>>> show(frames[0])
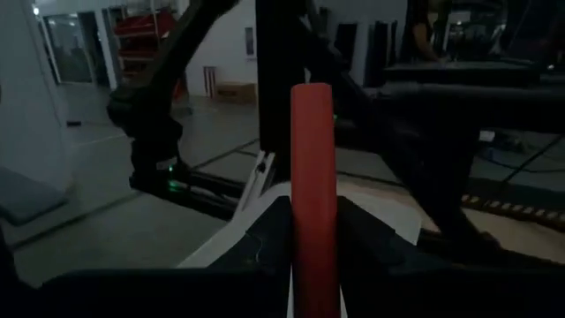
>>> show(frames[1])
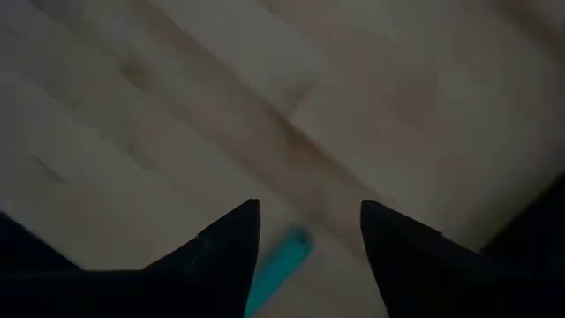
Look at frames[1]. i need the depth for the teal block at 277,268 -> 0.221 meters
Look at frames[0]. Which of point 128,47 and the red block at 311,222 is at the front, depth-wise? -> the red block at 311,222
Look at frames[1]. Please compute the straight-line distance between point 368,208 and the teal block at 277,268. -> 0.145 meters
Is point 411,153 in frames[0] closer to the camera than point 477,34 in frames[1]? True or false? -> false
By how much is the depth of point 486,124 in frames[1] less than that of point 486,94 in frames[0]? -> 0.270 meters
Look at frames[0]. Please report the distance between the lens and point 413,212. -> 0.240 meters
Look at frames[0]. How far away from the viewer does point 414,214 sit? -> 0.239 meters
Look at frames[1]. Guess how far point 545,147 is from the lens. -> 0.190 meters
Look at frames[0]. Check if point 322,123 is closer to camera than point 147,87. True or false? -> true
